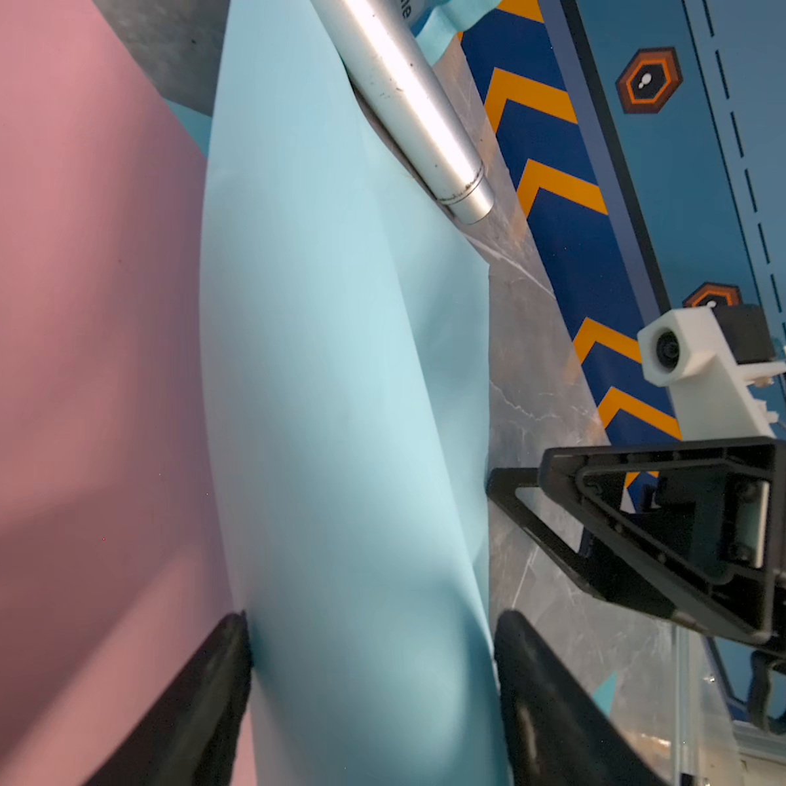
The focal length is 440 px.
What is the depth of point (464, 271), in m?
0.275
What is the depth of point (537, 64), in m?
0.396
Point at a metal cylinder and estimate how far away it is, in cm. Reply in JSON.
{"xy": [387, 67], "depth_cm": 20.3}
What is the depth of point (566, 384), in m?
0.379
